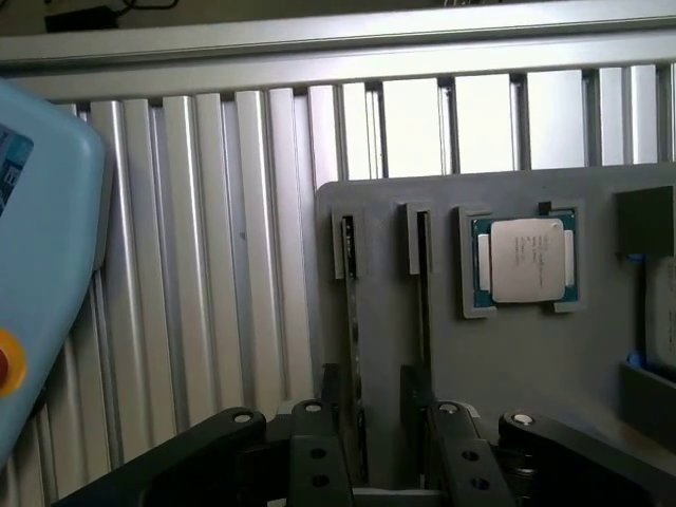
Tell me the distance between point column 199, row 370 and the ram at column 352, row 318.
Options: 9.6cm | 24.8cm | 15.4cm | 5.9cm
9.6cm
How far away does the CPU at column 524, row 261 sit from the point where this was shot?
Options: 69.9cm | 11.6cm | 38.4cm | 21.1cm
21.1cm
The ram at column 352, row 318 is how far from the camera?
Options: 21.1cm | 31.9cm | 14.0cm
21.1cm
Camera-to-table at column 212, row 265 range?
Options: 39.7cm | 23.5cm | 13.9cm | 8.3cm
23.5cm
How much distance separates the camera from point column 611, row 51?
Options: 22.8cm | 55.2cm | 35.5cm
22.8cm
